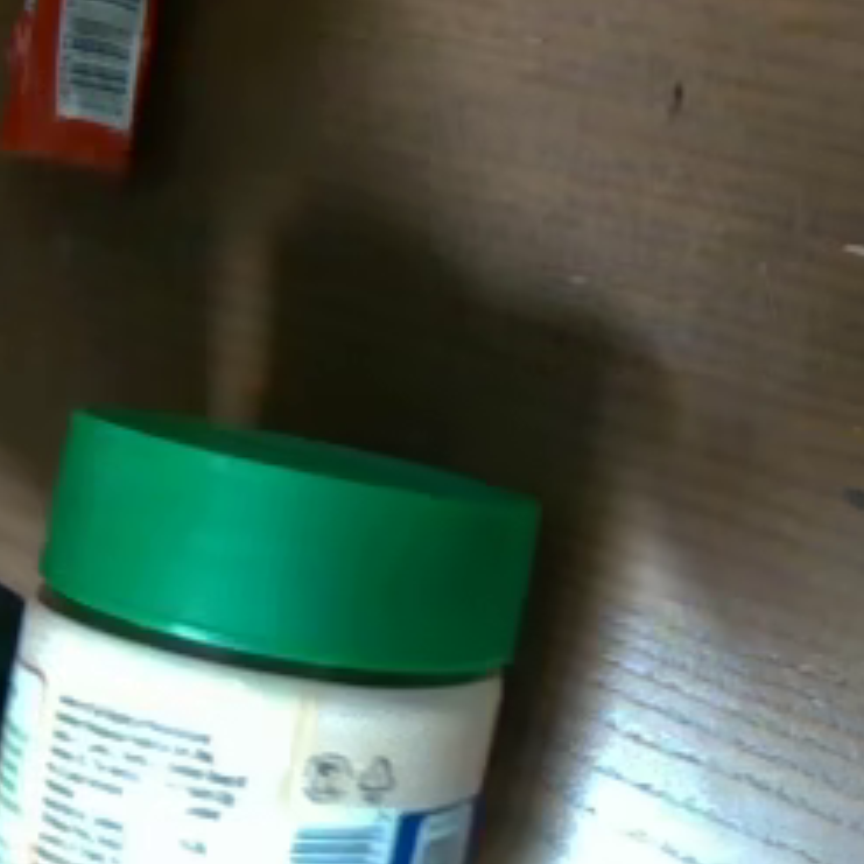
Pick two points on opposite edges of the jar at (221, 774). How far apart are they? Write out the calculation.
True size ≈ 5.9 cm
Edge pixels: (8, 728), (469, 828)
Size in the image = √((469 − 8)² + (828 − 728)²) = 472 px
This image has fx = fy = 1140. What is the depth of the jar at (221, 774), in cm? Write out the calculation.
Depth = focal length × true size / size in the image = 1140 × 5.9 / 472 = 14.2 cm
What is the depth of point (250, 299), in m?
0.202
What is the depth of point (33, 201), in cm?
21.5
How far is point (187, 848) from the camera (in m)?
0.131
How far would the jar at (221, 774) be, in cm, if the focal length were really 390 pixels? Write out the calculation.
Depth = focal length × true size / size in the image = 390 × 5.9 / 472 = 4.9 cm
